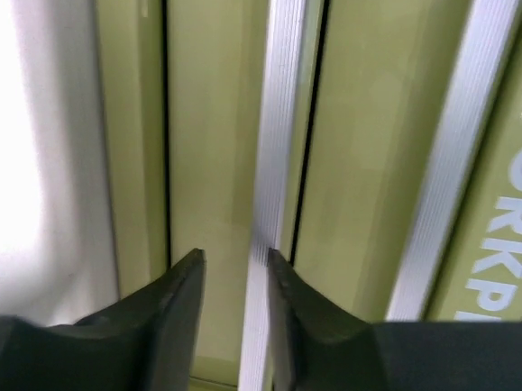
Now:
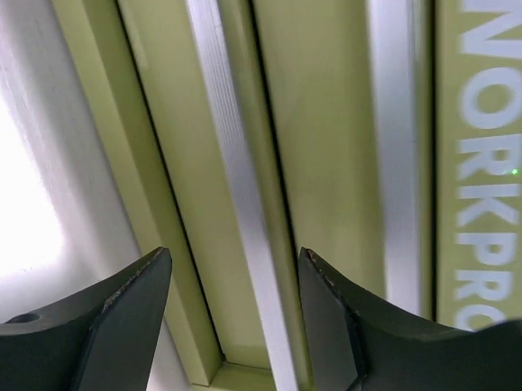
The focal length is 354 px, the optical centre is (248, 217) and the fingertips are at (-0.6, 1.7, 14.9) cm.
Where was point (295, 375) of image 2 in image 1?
out of view
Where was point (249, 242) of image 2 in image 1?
[254, 252]
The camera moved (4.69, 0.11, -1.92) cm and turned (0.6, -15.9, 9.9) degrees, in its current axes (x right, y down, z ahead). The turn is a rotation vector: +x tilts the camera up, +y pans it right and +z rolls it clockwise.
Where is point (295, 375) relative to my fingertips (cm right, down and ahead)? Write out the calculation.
In image 1: out of view, so can't triangulate
Depth: about 19.2 cm
Right of the camera = (x - centre x) * depth / focal length = (295 - 248) * 19.2 / 354 = 2.5 cm
Down from the camera = (y - centre y) * depth / focal length = (375 - 217) * 19.2 / 354 = 8.6 cm
From the fingertips = (right, down, depth) - fingertips = (2.5, 8.6, 19.2) - (-0.6, 1.7, 14.9) = (3.1, 6.9, 4.3) cm
Would the fingertips close on that exact spot? no
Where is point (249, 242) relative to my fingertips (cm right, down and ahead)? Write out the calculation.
In image 1: (254, 252)
Lens distortion: small
With the camera's turn undone = (254, 252) rotated by (-0.6, 15.9, -9.9) degrees = (362, 247)
Parallax in x = 362 - 249 = 113 px
Pixels from centre = 362 - 248 = 114 px
Depth = (focal length * move right - pixels from centre * move ahead) / parallax = (354 * 4.69 - 114 * (-1.92)) / 113 = (1660.26 - (-218.88)) / 113 = 1879.14 / 113 = 16.6 cm
Right of the camera = (x - centre x) * depth / focal length = (249 - 248) * 16.6 / 354 = 0.0 cm
Down from the camera = (y - centre y) * depth / focal length = (242 - 217) * 16.6 / 354 = 1.2 cm
From the fingertips = (right, down, depth) - fingertips = (0.0, 1.2, 16.6) - (-0.6, 1.7, 14.9) = (0.6, -0.5, 1.7) cm
Would the fingertips close on that exact spot? maybe
